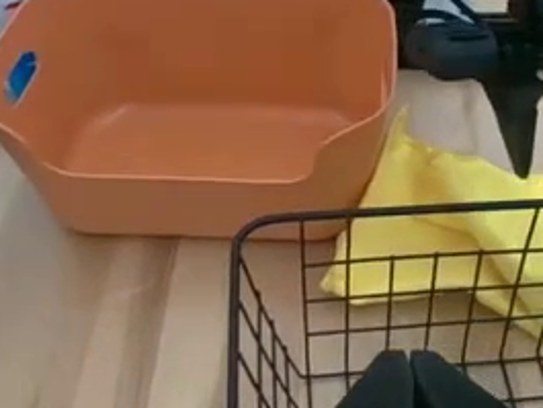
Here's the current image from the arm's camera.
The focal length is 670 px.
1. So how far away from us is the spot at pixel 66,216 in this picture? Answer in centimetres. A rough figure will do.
About 50 cm
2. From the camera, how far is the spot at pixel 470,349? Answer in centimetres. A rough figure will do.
About 42 cm
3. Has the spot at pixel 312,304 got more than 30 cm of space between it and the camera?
Yes
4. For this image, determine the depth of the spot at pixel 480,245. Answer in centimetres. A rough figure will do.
About 42 cm
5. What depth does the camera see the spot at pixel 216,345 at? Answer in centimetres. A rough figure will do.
About 44 cm
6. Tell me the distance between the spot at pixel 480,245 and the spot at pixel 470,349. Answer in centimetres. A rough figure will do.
About 7 cm
